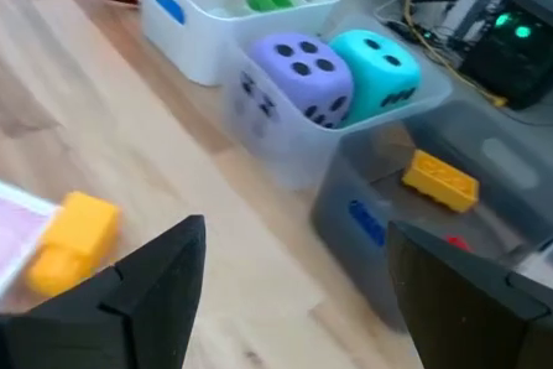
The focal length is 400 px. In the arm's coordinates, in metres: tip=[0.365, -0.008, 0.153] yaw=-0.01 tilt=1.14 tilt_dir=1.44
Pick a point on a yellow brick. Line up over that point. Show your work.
Yellow brick: pixel (433, 176)
Spot straight below the gripper: below the image
Gap right in the image ≈ 0.196 m
Gap up in the image ≈ 0.193 m
Image right, in the arm's axes = (cos(yaw), sin(yaw)) = (cos(-0.01), sin(-0.01)) = (1.000, -0.010)
Image up, in the arm's axes = (-sin(yaw), cos(yaw)) = (0.010, 1.000)
Move = gap right × image right + gap up × image up = 0.196 × (1.000, -0.010) + 0.193 × (0.010, 1.000) = (0.198, 0.191) m
New position = tip + move = (0.365, -0.008) + (0.198, 0.191) = (0.563, 0.183) m
Distance to move = √(0.198² + 0.191²) = 0.275 m
Already lined up (within 0.02 m)? 0.275 ≥ 0.02, so no
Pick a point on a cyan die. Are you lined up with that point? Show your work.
Cyan die: pixel (386, 71)
Spot straight below the gripper: below the image
Gap right in the image ≈ 0.128 m
Gap up in the image ≈ 0.249 m
Image right, in the arm's axes = (cos(yaw), sin(yaw)) = (cos(-0.01), sin(-0.01)) = (1.000, -0.010)
Image up, in the arm's axes = (-sin(yaw), cos(yaw)) = (0.010, 1.000)
Move = gap right × image right + gap up × image up = 0.128 × (1.000, -0.010) + 0.249 × (0.010, 1.000) = (0.130, 0.248) m
New position = tip + move = (0.365, -0.008) + (0.130, 0.248) = (0.495, 0.240) m
Distance to move = √(0.130² + 0.248²) = 0.280 m
Lined up (within 0.02 m)? 0.280 ≥ 0.02, so no
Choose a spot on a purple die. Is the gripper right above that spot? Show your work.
Purple die: pixel (309, 72)
Spot straight below the gripper: below the image
Gap right in the image ≈ 0.052 m
Gap up in the image ≈ 0.218 m
Image right, in the arm's axes = (cos(yaw), sin(yaw)) = (cos(-0.01), sin(-0.01)) = (1.000, -0.010)
Image up, in the arm's axes = (-sin(yaw), cos(yaw)) = (0.010, 1.000)
Move = gap right × image right + gap up × image up = 0.052 × (1.000, -0.010) + 0.218 × (0.010, 1.000) = (0.054, 0.217) m
New position = tip + move = (0.365, -0.008) + (0.054, 0.217) = (0.419, 0.209) m
Distance to move = √(0.054² + 0.217²) = 0.224 m
Lined up (within 0.02 m)? 0.224 ≥ 0.02, so no
